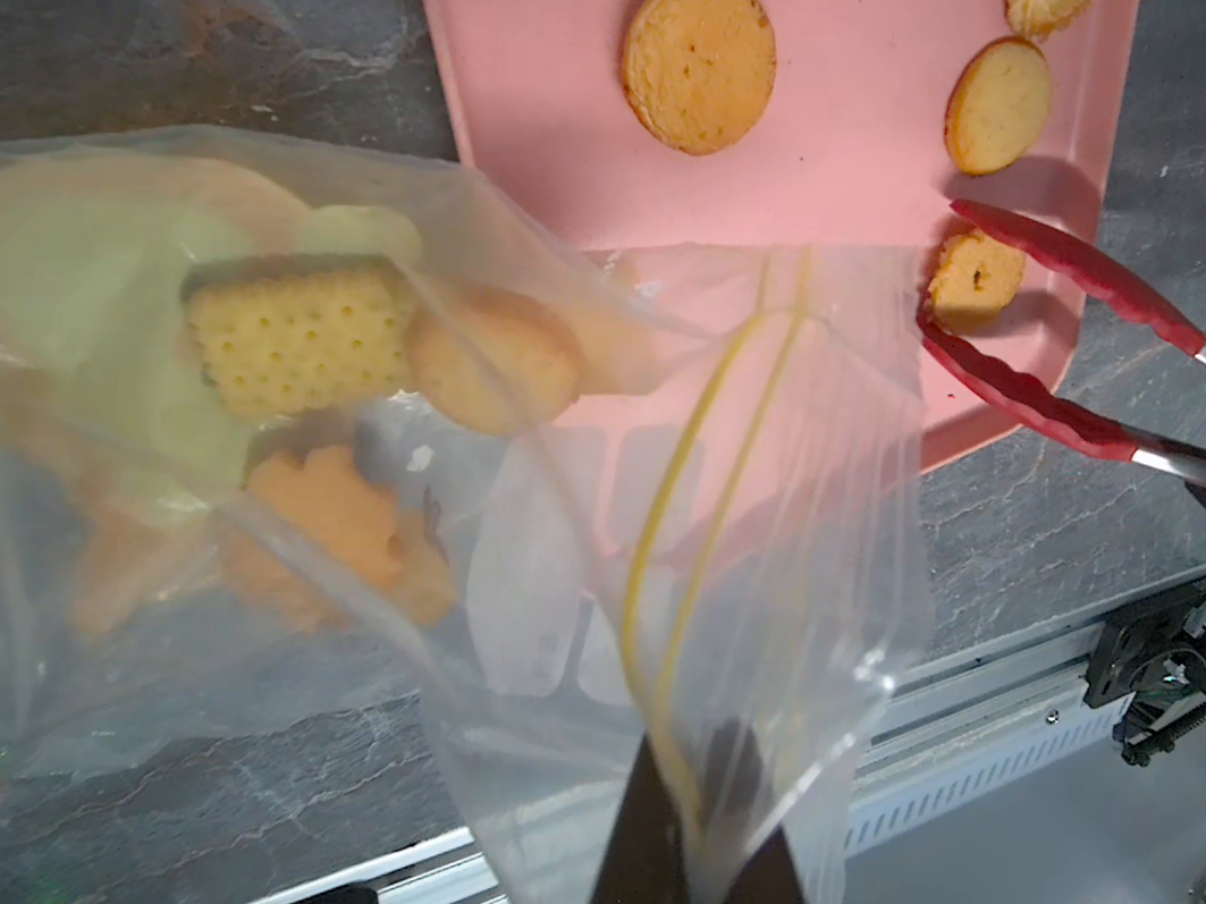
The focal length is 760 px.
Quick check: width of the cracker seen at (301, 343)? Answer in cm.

3 centimeters

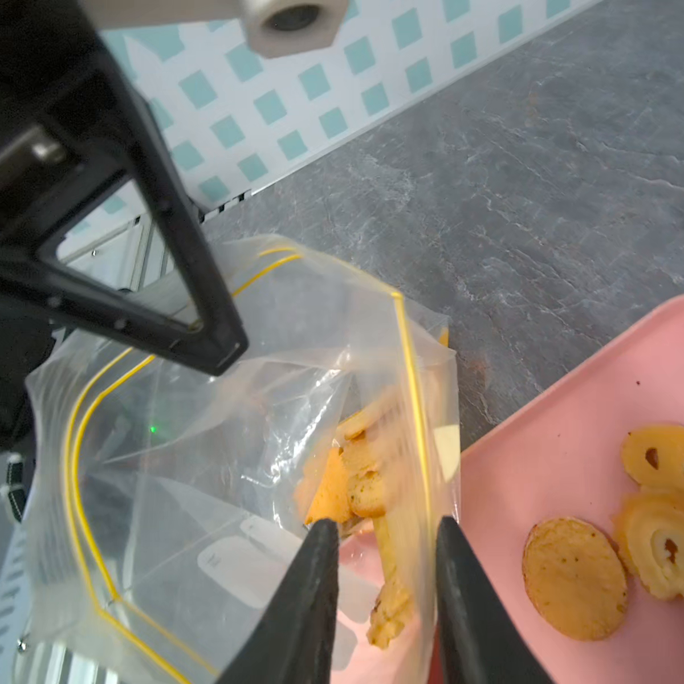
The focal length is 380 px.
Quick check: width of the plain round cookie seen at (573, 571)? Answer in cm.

4 centimeters

